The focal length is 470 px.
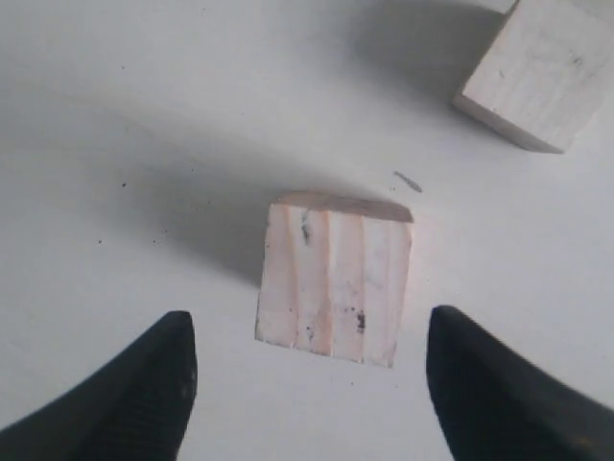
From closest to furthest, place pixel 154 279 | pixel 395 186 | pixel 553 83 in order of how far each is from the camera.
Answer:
pixel 553 83
pixel 395 186
pixel 154 279

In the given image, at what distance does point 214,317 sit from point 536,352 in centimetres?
14.2

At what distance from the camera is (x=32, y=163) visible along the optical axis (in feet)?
0.769

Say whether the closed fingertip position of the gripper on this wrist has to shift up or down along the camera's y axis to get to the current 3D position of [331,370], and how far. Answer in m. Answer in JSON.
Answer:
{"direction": "down", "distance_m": 0.038}

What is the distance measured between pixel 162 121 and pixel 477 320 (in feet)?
0.542

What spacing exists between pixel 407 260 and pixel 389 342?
2.9cm

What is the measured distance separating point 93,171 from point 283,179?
94 millimetres

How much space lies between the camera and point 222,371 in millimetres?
227

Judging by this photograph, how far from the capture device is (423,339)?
20.7 cm

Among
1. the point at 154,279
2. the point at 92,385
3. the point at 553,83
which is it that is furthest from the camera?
the point at 154,279

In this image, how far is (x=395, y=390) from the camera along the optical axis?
0.212m

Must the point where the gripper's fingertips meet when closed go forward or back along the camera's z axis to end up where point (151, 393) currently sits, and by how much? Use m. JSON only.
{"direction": "back", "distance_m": 0.031}

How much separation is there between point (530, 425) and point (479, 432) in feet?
0.073

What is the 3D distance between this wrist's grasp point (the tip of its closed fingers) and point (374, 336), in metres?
0.046

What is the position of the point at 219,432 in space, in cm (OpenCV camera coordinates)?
(-4.2, 10.7, 23.1)

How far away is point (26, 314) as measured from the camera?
0.801 ft

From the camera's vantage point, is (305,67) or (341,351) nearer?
(341,351)

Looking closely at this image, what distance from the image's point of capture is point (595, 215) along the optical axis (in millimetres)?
189

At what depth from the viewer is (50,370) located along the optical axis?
245 mm

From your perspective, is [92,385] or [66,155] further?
[66,155]

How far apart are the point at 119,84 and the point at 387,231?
0.147m

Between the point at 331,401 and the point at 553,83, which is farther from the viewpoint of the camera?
the point at 331,401

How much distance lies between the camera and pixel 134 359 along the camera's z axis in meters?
0.090

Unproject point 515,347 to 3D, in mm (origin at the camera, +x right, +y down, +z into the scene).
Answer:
(88, 57, 201)

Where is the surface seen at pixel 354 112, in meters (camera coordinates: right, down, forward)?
(0.021, -0.043, 0.203)

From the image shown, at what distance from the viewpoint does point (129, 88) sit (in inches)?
8.68

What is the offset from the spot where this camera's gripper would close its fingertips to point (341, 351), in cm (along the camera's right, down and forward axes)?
(1.1, 1.4, 4.2)
